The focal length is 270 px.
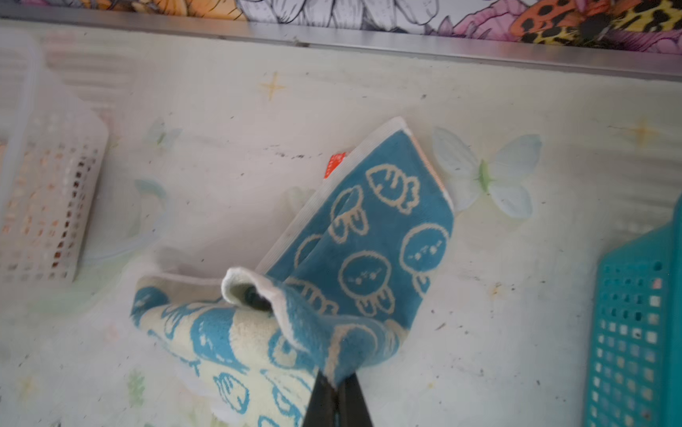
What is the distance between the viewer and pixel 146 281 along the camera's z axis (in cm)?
28.3

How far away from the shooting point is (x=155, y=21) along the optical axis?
1.244 ft

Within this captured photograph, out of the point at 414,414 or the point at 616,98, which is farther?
the point at 616,98

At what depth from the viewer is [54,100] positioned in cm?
25.4

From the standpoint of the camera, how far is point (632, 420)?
169mm

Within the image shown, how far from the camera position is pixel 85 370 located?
0.946 ft

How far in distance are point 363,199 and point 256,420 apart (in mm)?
208

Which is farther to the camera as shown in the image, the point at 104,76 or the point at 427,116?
the point at 104,76

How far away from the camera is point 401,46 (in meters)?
0.318

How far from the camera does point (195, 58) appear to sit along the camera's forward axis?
13.39 inches

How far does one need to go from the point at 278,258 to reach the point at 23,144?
23.5cm

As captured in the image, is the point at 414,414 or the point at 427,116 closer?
the point at 414,414

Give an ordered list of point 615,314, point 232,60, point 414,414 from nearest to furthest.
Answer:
point 615,314 → point 414,414 → point 232,60

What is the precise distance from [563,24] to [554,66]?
0.038m

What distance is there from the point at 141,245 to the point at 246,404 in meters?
0.210

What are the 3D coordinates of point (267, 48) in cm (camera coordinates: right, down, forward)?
(-9.1, -18.7, 32.9)

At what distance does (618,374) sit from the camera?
19.0 centimetres

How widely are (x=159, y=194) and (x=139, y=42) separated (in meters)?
0.203

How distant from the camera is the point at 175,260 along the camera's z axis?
0.972ft

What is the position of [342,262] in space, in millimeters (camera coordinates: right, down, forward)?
(1, 45, 260)

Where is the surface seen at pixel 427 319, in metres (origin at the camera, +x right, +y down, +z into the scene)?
(0.083, 0.095, 0.253)

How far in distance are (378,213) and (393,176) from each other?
38 millimetres

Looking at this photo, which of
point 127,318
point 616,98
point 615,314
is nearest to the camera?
point 615,314
